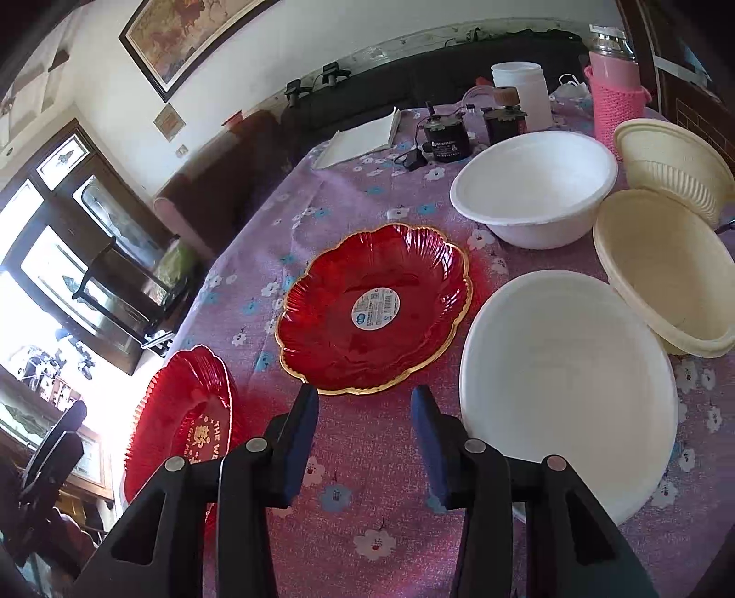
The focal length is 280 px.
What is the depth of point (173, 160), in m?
1.898
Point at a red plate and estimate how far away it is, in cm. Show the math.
Pixel: (343, 343)
Edges: (284, 368), (462, 252)
Span in pixels = sqrt((462 - 284)^2 + (368 - 252)^2) = 212 px
Real span: about 16.1 cm
Depth = focal length * real span / span in pixels = 280 * 16.1 / 212 = 21.3 cm
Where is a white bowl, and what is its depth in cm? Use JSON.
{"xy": [537, 190], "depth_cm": 21.1}
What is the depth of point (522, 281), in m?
0.134
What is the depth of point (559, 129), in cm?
28.0
